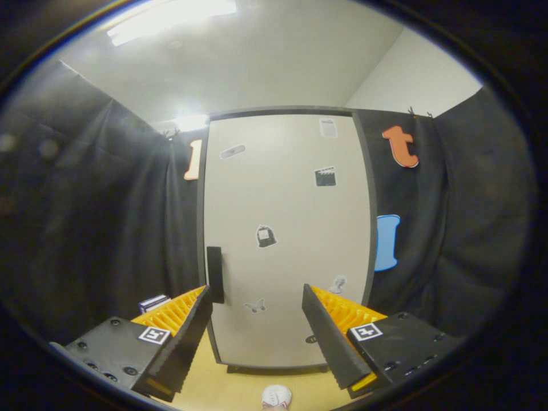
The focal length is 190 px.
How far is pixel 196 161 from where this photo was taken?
0.997m

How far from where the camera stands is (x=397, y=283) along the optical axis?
0.748m

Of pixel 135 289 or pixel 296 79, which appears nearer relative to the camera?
pixel 135 289

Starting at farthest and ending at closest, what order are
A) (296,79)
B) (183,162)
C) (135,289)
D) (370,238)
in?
(296,79) → (183,162) → (135,289) → (370,238)

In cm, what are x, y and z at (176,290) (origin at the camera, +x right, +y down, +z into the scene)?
(-55.2, 55.7, 85.6)

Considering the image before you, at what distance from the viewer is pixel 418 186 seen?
0.777 meters

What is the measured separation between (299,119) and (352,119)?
135mm

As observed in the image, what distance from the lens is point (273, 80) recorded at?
1.436m

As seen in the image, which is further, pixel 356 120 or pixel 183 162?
pixel 183 162

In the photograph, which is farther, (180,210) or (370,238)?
(180,210)

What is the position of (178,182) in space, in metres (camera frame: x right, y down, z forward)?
(-0.549, -0.159, 0.976)

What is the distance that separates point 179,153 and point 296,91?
1.416 metres

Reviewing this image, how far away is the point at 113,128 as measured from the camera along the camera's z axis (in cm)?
60.6

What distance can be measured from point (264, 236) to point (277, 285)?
11.8 cm

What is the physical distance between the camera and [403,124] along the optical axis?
0.824 meters

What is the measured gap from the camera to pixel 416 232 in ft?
2.496

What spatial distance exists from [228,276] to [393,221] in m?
0.755

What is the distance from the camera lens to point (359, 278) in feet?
1.089

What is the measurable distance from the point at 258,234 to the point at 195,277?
0.745m

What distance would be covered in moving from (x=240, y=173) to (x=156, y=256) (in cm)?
86.3

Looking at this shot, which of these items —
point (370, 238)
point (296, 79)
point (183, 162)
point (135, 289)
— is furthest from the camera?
point (296, 79)

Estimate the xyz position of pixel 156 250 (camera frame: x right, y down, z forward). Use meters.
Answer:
(-0.653, 0.288, 0.871)

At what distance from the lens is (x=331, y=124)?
379 millimetres
